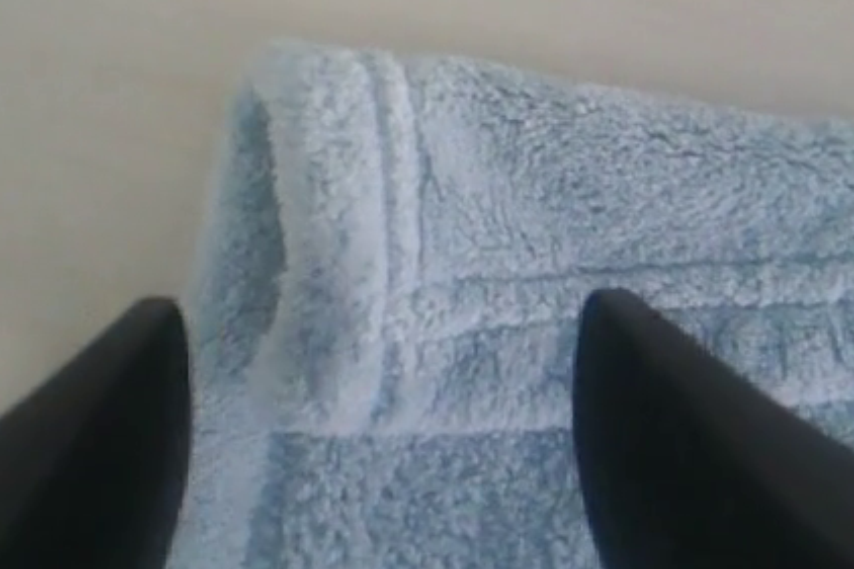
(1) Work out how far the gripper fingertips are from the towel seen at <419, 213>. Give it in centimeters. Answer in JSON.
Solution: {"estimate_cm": 4.3}
